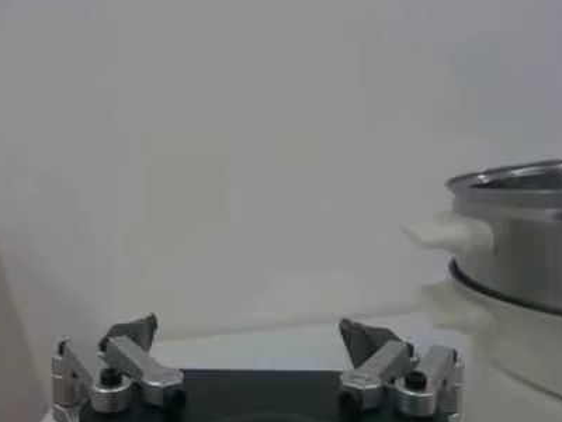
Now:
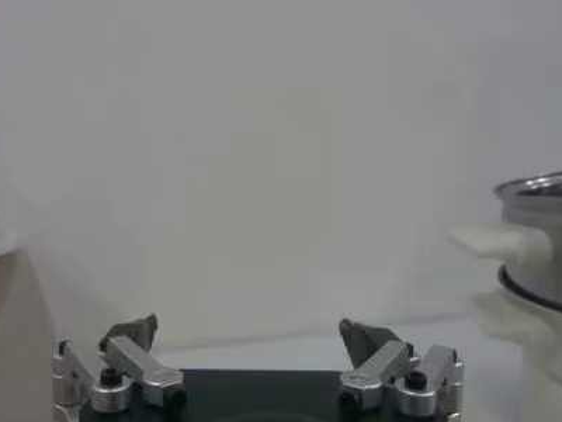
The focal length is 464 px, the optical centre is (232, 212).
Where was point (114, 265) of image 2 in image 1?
[81, 255]
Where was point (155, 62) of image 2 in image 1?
[123, 51]
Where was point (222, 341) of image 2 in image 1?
[189, 332]
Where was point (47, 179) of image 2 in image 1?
[12, 167]
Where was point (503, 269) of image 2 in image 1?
[454, 261]
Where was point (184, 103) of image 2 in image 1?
[153, 93]
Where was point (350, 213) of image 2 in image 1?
[317, 205]
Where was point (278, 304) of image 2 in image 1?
[245, 296]
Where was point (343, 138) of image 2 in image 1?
[311, 131]
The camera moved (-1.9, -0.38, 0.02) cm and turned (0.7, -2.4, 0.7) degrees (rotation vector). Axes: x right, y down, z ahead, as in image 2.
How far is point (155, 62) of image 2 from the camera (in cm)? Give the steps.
In image 1: (123, 51)
Lens distortion: small
With the camera's turn undone = (123, 51) rotated by (-0.7, 2.4, -0.7) degrees = (142, 60)
Shift in x = 142 - 155 = -13 px
Pixels from centre = 142 - 232 = -90 px
Depth = (focal length * move right - pixels from centre * move ahead) / shift = (464 * (-1.9) - (-90) * 0.02) / (-13) = (-881.6 - (-1.8)) / (-13) = -879.8 / (-13) = 67.7 cm
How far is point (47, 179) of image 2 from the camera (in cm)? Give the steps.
In image 1: (12, 167)
Lens distortion: small
With the camera's turn undone = (12, 167) rotated by (-0.7, 2.4, -0.7) degrees = (35, 176)
Shift in x = 35 - 47 = -12 px
Pixels from centre = 35 - 232 = -197 px
Depth = (focal length * move right - pixels from centre * move ahead) / shift = (464 * (-1.9) - (-197) * 0.02) / (-12) = (-881.6 - (-3.94)) / (-12) = -877.66 / (-12) = 73.1 cm
